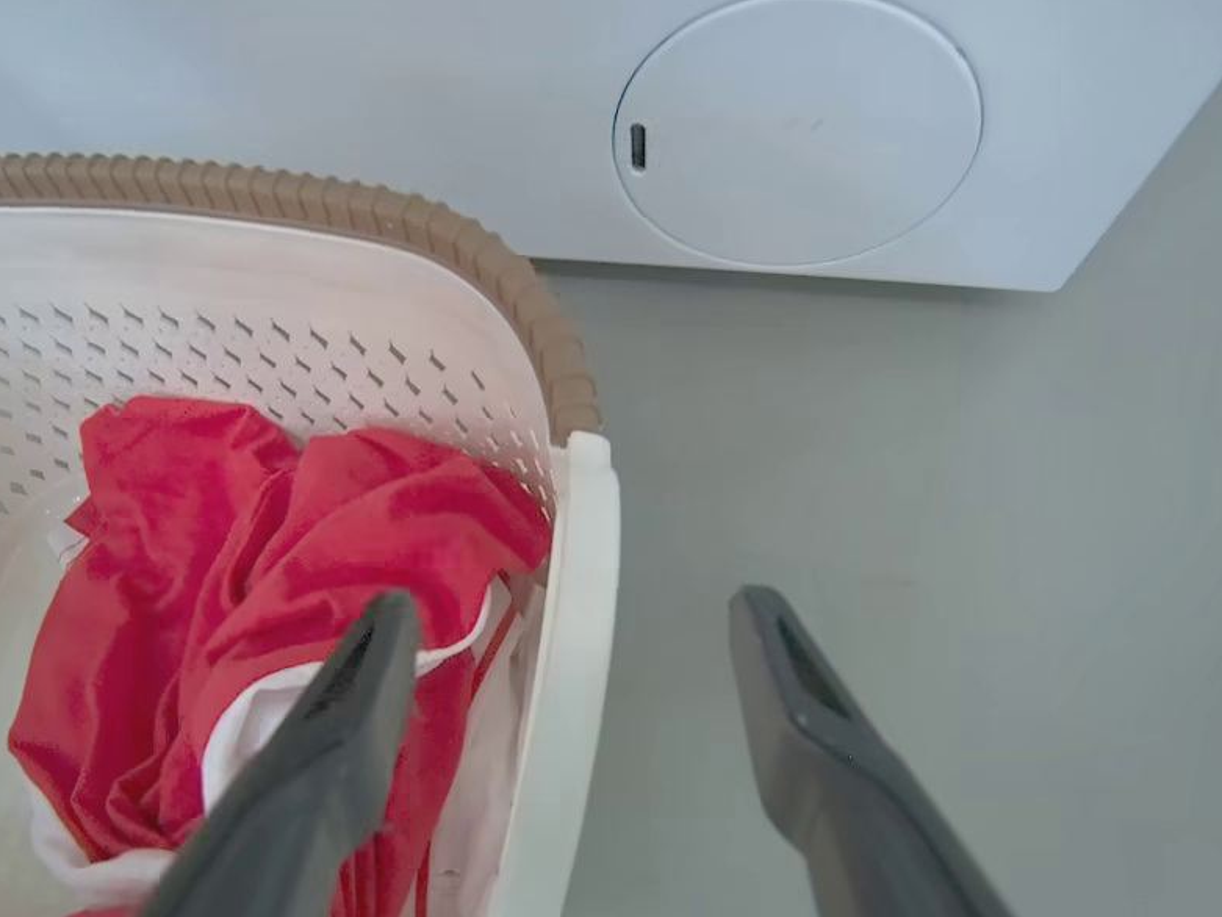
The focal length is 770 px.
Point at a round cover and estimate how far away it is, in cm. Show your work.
Location: (795, 129)
Opposite edges: (614, 130), (981, 130)
Span in the image = 981 − 614 = 367 px
Physical span ≈ 10.7 cm
Depth = focal length × physical span / span in the image = 770 × 10.7 / 367 = 22.4 cm
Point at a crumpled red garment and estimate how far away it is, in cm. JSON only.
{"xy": [218, 575], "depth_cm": 23.6}
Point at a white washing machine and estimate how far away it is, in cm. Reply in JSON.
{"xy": [185, 25], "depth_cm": 22.8}
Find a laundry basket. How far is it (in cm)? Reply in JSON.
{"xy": [105, 180], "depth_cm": 18.7}
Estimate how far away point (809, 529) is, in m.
0.280
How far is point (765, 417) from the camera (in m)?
0.297
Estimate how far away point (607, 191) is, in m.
0.263
